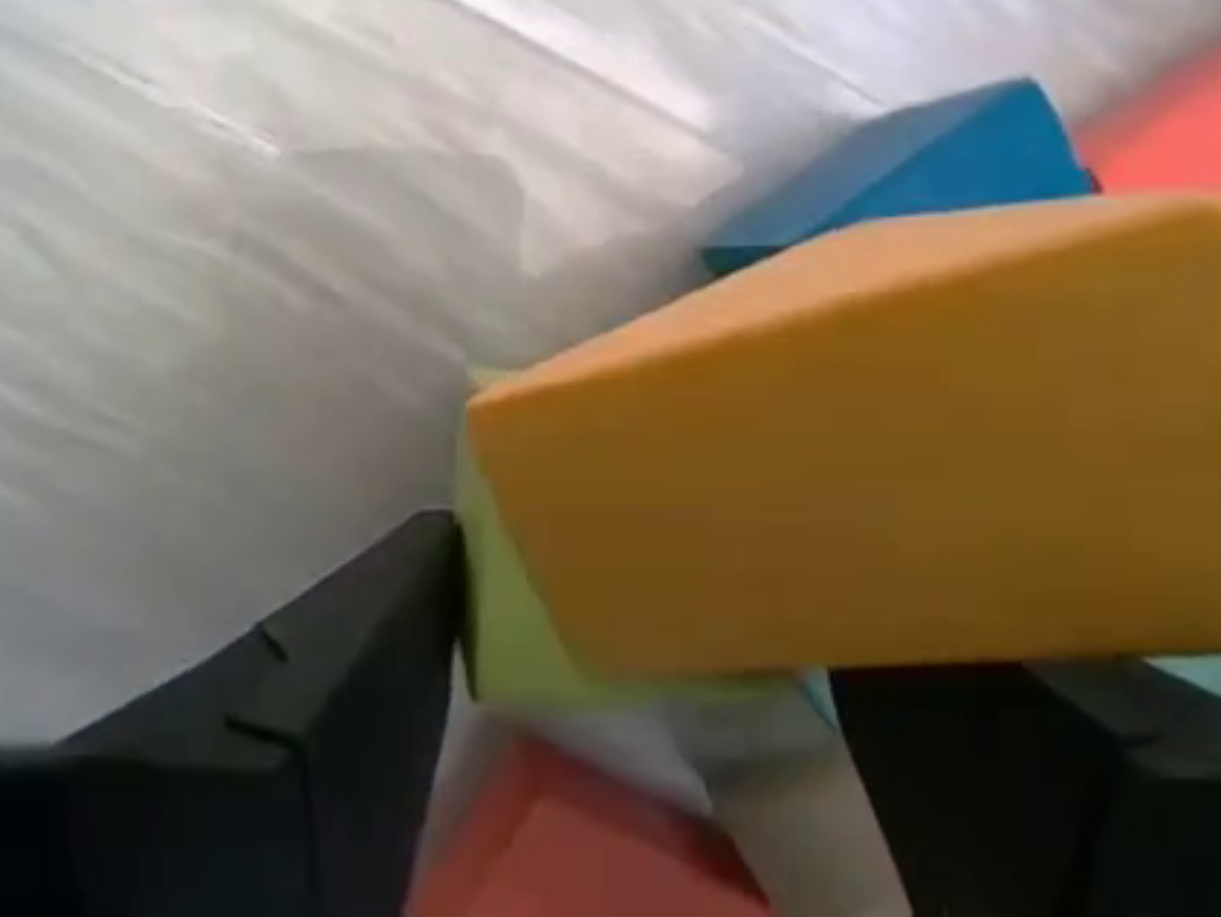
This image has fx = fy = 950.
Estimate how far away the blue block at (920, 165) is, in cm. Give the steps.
True size ≈ 3.7 cm
Opposite edges: (752, 202), (1066, 133)
Size in pixels = √((1066 - 752)² + (202 - 133)²) = 321 px
Distance from the camera = focal length · true size / size in pixels = 950 · 3.7 / 321 = 11.0 cm
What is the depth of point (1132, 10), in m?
0.128
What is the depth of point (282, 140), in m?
0.117
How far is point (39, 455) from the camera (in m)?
0.119
